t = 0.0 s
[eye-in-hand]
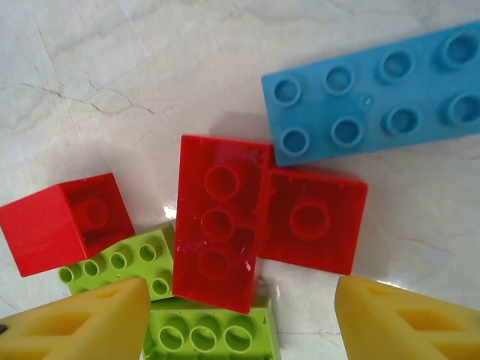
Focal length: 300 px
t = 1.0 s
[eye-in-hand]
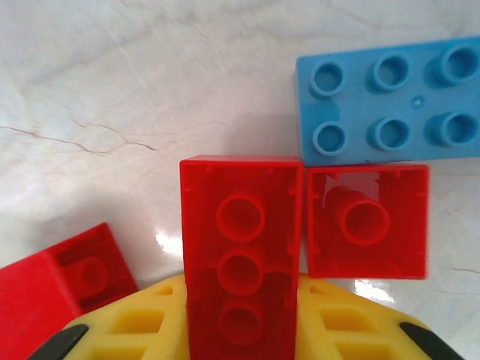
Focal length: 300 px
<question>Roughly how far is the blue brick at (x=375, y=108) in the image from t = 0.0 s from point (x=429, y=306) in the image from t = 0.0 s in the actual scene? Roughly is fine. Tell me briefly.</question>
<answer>My estimate is 56 millimeters.</answer>
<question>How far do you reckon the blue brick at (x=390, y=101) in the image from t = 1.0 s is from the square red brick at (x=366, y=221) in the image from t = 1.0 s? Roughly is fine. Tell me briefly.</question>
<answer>I'd say 33 millimeters.</answer>
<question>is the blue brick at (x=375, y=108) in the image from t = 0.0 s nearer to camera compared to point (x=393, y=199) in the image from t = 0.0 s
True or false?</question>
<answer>true</answer>
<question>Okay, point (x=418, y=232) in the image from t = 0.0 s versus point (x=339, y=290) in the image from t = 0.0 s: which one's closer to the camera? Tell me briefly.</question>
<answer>point (x=339, y=290) in the image from t = 0.0 s</answer>
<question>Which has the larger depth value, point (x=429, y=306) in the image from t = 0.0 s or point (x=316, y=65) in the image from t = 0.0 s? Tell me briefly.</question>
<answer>Point (x=316, y=65) in the image from t = 0.0 s, by depth.</answer>
